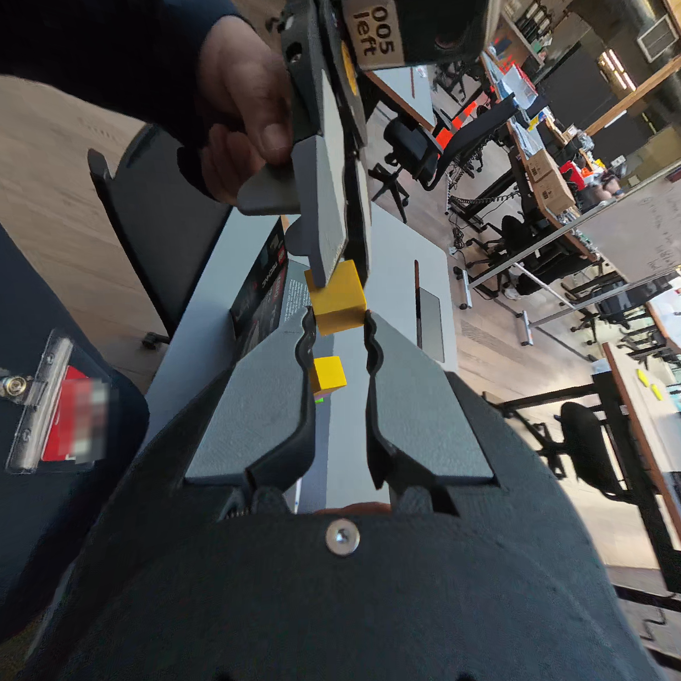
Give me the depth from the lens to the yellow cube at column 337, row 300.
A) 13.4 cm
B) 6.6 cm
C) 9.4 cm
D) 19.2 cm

A

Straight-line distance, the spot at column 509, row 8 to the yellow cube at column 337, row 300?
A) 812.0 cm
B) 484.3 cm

A

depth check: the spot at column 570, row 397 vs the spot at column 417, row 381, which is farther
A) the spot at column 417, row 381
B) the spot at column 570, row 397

B

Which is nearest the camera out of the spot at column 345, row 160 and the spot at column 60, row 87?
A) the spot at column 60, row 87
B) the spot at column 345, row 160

B

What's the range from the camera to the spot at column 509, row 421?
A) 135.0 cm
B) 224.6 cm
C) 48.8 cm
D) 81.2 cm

B

